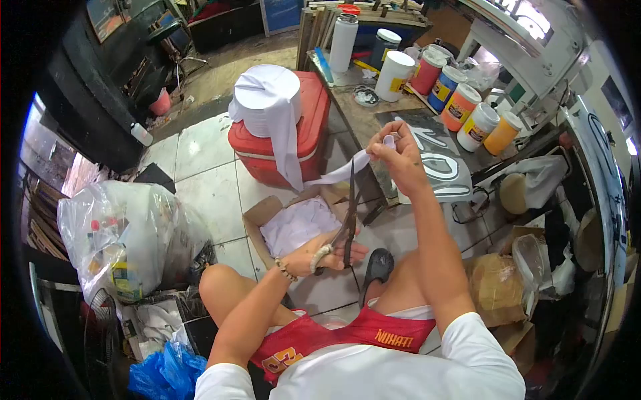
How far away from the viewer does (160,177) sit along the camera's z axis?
0.851m

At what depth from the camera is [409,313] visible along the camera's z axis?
1.297ft

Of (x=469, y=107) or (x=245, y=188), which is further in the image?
(x=245, y=188)

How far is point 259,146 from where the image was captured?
61.9cm

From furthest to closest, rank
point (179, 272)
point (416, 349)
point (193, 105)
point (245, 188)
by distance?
point (193, 105) > point (245, 188) > point (179, 272) > point (416, 349)

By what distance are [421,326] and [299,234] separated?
1.605 ft

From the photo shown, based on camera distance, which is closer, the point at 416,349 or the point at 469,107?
the point at 416,349

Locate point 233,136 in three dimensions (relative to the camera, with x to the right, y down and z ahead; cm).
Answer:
(-33.8, -21.9, 62.3)

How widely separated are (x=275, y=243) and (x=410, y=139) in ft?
1.888

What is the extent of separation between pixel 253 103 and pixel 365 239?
67.0 centimetres

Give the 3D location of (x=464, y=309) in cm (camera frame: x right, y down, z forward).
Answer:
(24.2, 19.9, 27.7)

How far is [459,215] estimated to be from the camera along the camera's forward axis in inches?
35.05

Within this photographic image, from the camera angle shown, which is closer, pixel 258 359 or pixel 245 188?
pixel 258 359

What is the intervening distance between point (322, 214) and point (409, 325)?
500 mm

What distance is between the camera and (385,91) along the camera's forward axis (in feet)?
1.997

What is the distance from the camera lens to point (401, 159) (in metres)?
0.295

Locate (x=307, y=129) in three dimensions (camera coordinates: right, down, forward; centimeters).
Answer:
(-8.0, -23.7, 64.7)

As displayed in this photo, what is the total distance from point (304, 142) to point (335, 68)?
0.325 metres

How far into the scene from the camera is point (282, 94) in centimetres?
50.3

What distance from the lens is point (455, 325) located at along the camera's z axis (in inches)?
9.83

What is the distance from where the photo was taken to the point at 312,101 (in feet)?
2.286

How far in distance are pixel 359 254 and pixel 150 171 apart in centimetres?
126.7

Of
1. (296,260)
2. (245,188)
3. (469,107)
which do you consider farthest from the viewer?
(245,188)
